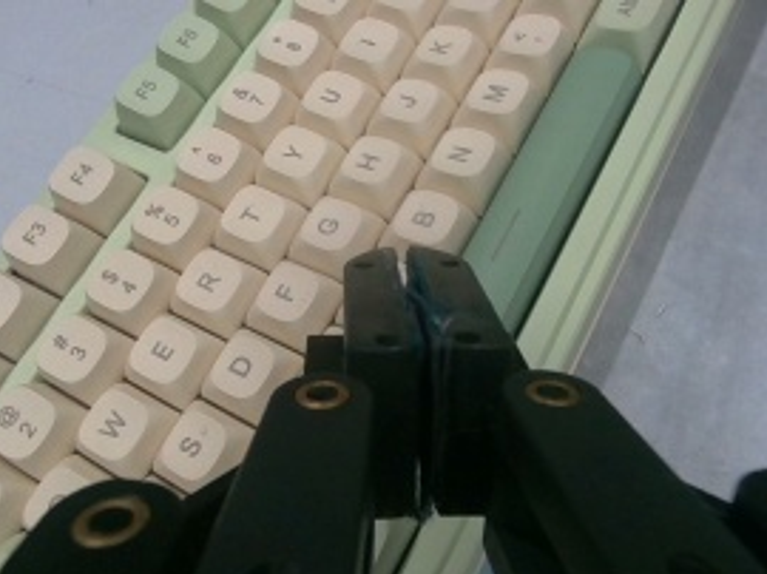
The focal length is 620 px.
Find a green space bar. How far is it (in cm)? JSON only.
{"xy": [544, 191], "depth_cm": 13.3}
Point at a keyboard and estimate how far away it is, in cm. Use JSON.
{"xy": [325, 129], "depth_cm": 15.3}
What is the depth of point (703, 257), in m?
0.15
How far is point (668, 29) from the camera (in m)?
0.15
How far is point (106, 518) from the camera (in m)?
0.06
